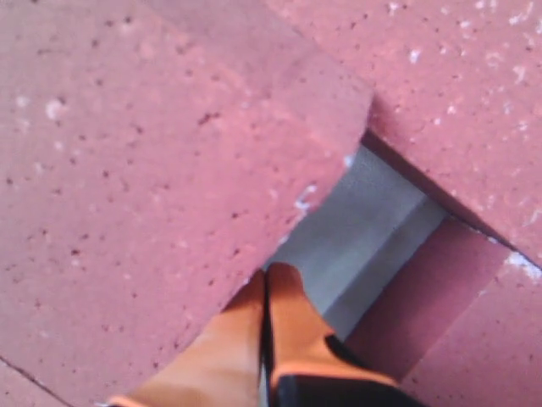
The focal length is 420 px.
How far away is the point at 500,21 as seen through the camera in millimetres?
110

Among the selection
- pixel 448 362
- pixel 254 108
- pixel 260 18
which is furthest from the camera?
pixel 448 362

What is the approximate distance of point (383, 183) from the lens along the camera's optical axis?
165 millimetres

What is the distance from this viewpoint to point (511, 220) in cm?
11.8

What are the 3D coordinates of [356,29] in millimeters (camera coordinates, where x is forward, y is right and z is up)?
(111, 23, 41)

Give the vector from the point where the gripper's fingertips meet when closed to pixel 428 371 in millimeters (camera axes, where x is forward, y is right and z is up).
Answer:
(5, 48, -23)

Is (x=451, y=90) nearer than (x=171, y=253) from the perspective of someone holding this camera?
No

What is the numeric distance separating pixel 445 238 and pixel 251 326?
100 millimetres

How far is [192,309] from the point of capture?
0.091 meters

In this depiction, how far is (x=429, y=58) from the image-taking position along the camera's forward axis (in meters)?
0.112

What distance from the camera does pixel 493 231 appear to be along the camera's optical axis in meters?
0.123

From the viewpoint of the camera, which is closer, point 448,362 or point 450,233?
point 448,362

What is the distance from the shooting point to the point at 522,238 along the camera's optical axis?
119mm

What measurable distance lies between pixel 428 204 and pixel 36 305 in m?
0.136

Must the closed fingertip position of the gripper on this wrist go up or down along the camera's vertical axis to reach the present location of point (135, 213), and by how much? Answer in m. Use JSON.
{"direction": "up", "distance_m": 0.026}

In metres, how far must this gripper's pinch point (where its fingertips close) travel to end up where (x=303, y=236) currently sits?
0.053

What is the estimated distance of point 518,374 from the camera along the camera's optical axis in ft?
0.411

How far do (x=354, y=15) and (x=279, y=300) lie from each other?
2.95 inches

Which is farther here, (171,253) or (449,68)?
(449,68)

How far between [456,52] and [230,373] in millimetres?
97

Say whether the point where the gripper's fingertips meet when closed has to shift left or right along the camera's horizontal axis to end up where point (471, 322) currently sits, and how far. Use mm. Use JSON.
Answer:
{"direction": "right", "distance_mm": 59}

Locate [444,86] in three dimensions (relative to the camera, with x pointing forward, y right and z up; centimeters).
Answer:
(11.3, 4.7, 2.7)

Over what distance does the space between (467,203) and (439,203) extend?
38 mm

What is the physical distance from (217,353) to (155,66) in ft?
0.173

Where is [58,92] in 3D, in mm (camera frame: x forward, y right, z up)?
(80, -40, 18)

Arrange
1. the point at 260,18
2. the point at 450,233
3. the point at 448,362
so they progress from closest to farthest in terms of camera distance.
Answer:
the point at 260,18, the point at 448,362, the point at 450,233

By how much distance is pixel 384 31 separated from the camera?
0.364 ft
